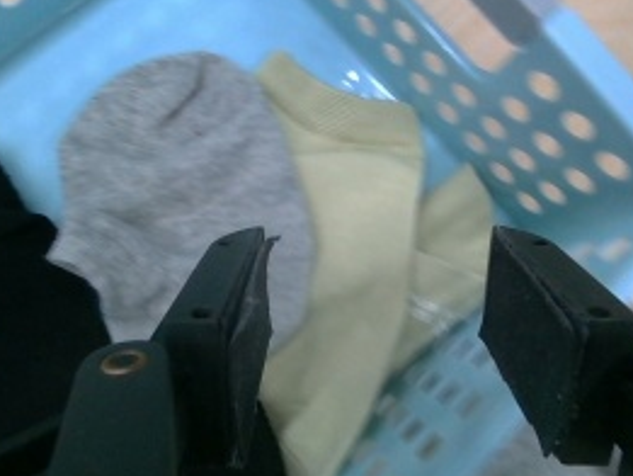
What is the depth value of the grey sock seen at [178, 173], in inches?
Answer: About 7.1 inches.
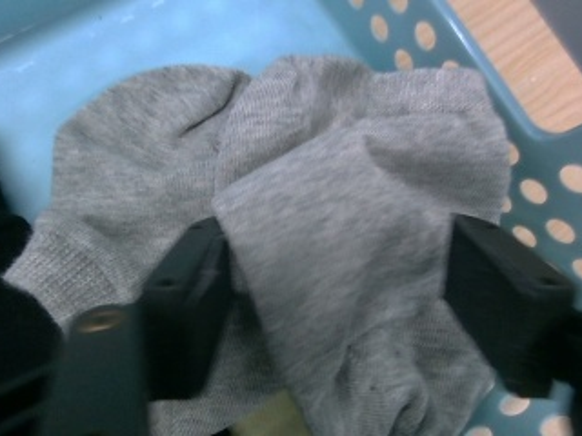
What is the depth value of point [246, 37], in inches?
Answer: About 6.0 inches.
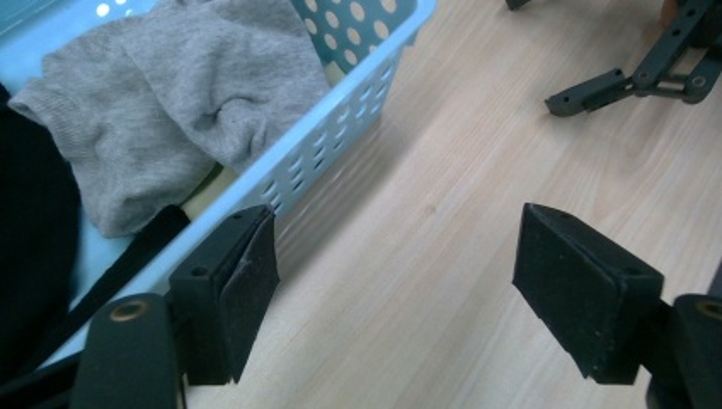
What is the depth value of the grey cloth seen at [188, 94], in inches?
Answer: About 6.0 inches.
